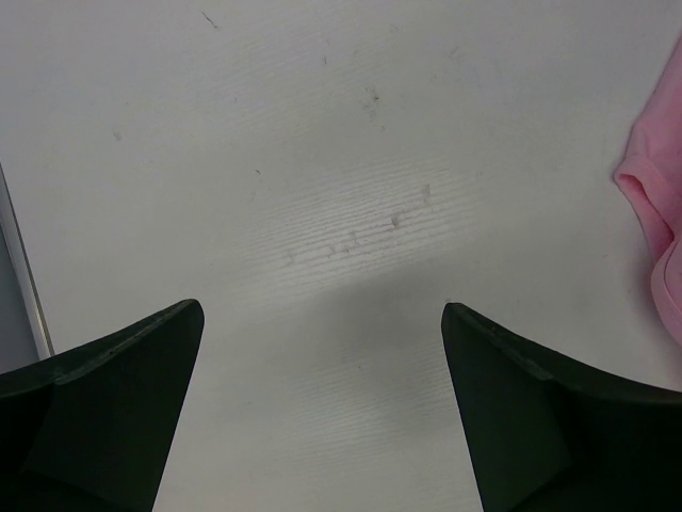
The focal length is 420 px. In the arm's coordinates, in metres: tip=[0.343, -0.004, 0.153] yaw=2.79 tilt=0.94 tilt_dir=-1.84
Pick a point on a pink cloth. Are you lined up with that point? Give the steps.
Pink cloth: pixel (650, 171)
Going straight down, the gripper lands at: (352, 297)
Error right in the picture: about 0.186 m
Error up in the picture: about 0.079 m
Picture right, in the arm's axes = (cos(yaw), sin(yaw)) = (cos(2.79), sin(2.79)) = (-0.939, 0.344)
Picture up, in the arm's axes = (-sin(yaw), cos(yaw)) = (-0.344, -0.939)
Move = error right * picture right + error up * picture up = 0.186 * (-0.939, 0.344) + 0.079 * (-0.344, -0.939) = (-0.202, -0.010) m
Target = tip + move = (0.343, -0.004) + (-0.202, -0.010) = (0.141, -0.014) m
Length of the move = sqrt((-0.202)^2 + (-0.010)^2) = 0.202 m
Lined up (within 0.02 m)? 0.202 >= 0.02, so no
